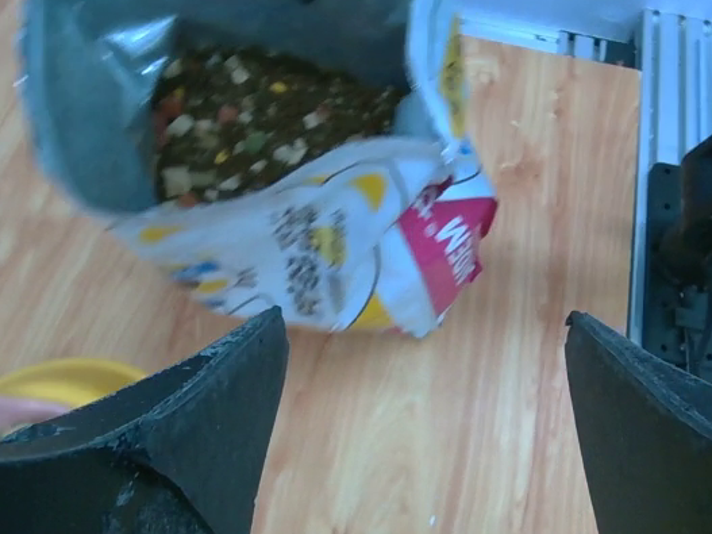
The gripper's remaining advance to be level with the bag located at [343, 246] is 123 millimetres.
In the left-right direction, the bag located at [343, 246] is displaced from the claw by 47 millimetres left.
